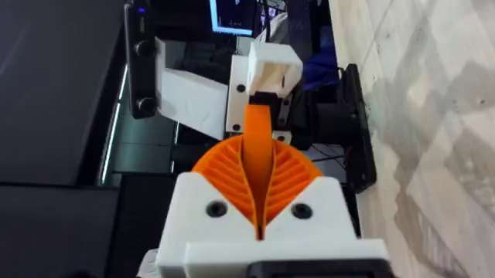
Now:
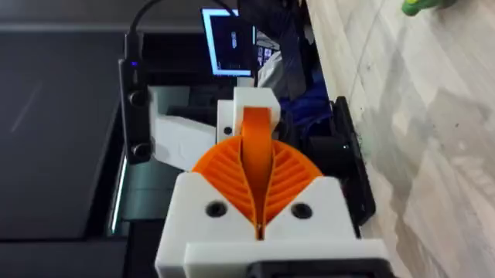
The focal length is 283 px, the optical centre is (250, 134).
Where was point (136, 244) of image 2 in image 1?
[127, 196]
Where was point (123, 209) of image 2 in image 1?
[113, 161]
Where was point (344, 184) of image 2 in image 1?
[346, 153]
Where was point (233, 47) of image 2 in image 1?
[236, 3]
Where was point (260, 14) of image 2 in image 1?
out of view
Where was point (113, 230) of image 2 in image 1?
[103, 180]
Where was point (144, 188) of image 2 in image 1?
[135, 142]
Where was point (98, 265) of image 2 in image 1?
[90, 213]
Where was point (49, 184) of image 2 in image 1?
[39, 132]
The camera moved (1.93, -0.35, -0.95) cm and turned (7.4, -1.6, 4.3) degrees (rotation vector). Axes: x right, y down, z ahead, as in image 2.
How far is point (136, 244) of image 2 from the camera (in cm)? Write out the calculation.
Same point in image 1: (127, 196)
Lens distortion: small
With the camera's turn undone = (127, 196) rotated by (-7.4, 1.6, -4.3) degrees = (138, 244)
Shift in x = 138 − 136 = 2 px, too small to triangulate
Estimated depth ≈ 182.3 cm
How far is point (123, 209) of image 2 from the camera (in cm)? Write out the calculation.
Same point in image 1: (113, 161)
Lens distortion: small
With the camera's turn undone = (113, 161) rotated by (-7.4, 1.6, -4.3) degrees = (123, 208)
Shift in y = 208 − 209 = -1 px, too small to triangulate
Estimated depth ≈ 329.3 cm
